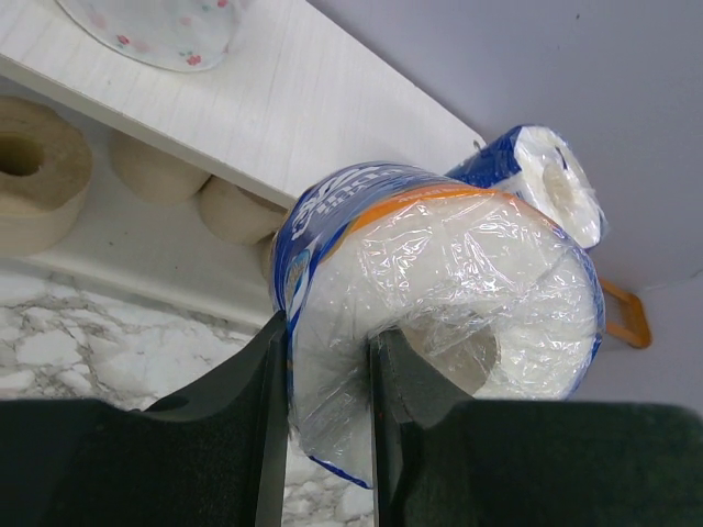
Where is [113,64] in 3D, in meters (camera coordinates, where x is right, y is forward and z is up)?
(-0.139, 0.245, 0.118)

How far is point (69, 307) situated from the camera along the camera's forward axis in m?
0.49

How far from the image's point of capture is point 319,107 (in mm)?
341

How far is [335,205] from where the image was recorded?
13.7 cm

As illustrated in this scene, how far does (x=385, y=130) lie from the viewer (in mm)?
386

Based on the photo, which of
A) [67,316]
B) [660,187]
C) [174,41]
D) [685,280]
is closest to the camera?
[174,41]

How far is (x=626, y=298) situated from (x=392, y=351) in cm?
88.9

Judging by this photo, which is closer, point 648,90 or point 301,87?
point 301,87

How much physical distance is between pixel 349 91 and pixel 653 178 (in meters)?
0.41

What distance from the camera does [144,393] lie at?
1.690 feet

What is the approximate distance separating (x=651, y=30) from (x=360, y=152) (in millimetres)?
270

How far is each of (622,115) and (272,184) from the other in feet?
1.27

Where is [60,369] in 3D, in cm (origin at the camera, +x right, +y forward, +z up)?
(-32.6, 47.1, -11.1)

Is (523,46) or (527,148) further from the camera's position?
(523,46)

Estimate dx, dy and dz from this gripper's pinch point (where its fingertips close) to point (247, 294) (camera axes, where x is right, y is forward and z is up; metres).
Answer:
(-0.135, 0.419, -0.015)

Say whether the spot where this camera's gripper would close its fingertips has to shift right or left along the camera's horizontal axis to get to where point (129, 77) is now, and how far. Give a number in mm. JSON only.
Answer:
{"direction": "left", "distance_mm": 125}

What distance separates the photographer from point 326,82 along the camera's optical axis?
1.166ft

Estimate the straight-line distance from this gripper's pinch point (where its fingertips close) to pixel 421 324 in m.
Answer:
0.04

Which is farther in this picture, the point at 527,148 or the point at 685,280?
the point at 685,280

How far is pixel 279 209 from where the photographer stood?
1.662 ft

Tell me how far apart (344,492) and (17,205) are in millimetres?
550

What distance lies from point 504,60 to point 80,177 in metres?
0.41

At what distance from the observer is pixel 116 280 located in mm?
474

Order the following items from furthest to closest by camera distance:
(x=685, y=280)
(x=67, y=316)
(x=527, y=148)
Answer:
(x=685, y=280) > (x=67, y=316) > (x=527, y=148)

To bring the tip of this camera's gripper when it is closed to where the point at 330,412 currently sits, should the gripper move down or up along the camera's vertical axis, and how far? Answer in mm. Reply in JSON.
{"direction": "down", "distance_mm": 23}

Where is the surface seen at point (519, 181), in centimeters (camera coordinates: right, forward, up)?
(10.7, 28.2, 5.8)

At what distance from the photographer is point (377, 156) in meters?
0.37
